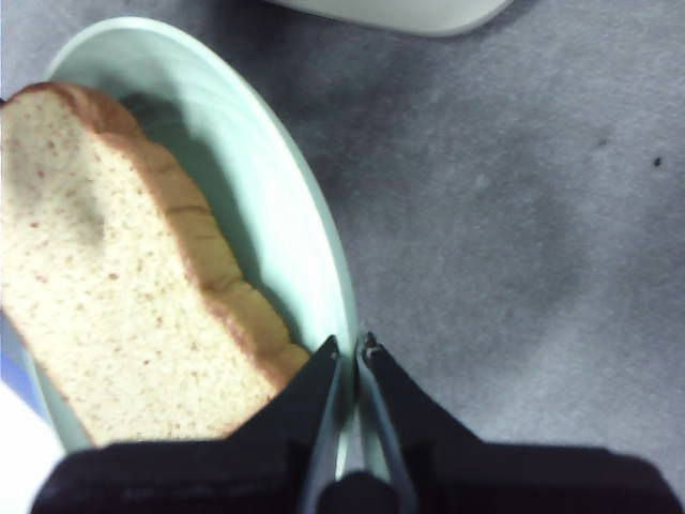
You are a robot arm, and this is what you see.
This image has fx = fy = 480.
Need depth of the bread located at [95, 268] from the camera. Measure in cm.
17.5 cm
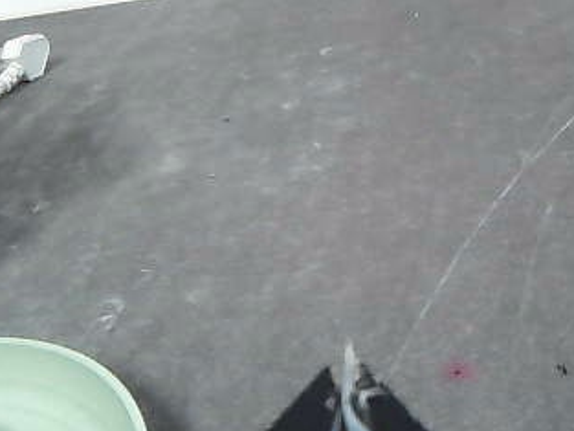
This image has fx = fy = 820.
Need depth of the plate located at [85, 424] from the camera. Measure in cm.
30.6 cm
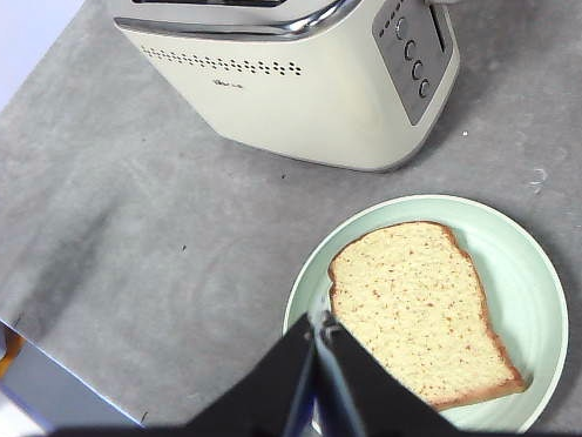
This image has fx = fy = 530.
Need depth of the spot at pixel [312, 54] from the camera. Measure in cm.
34.6 cm
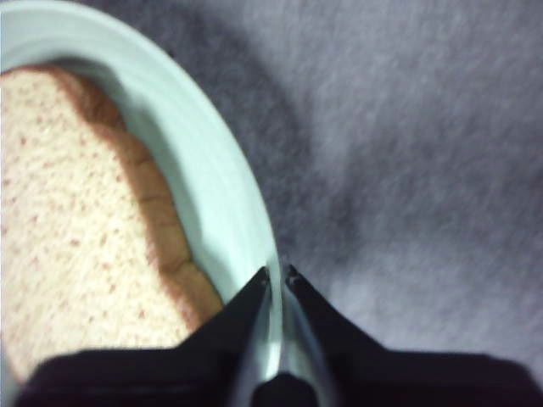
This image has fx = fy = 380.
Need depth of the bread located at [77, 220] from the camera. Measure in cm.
15.8 cm
